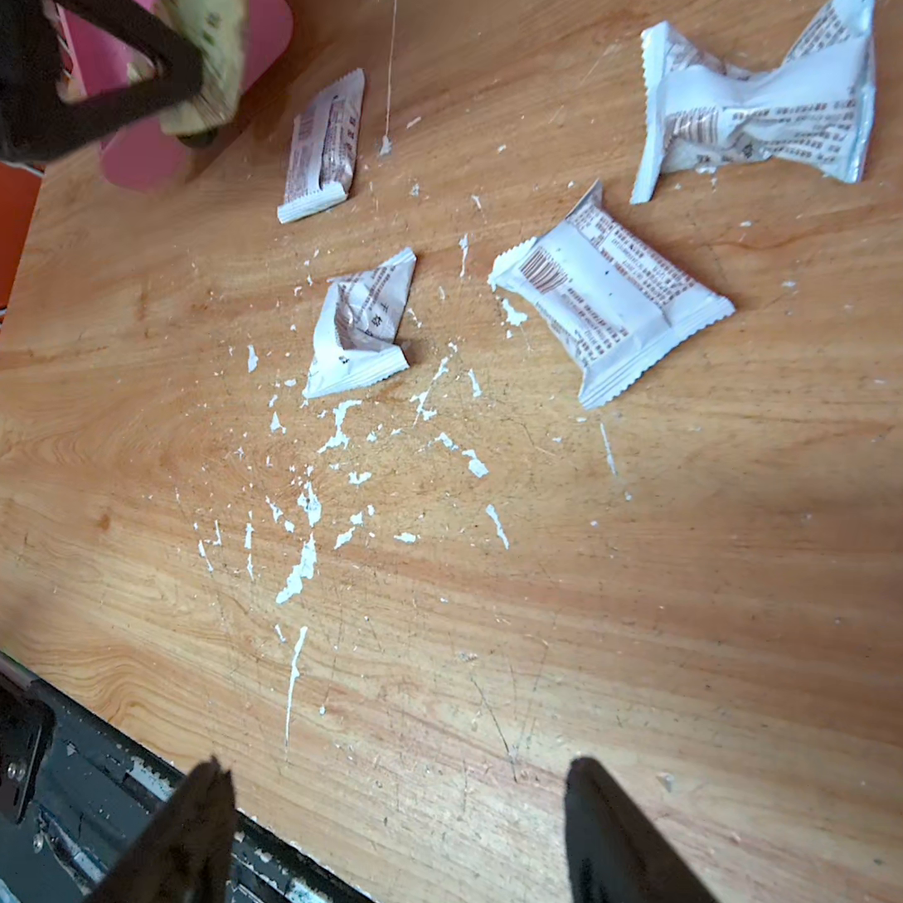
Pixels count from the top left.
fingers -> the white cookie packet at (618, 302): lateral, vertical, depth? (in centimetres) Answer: right: 7.8 cm, up: 5.1 cm, forward: 14.2 cm
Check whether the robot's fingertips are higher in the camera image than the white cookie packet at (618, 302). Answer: no
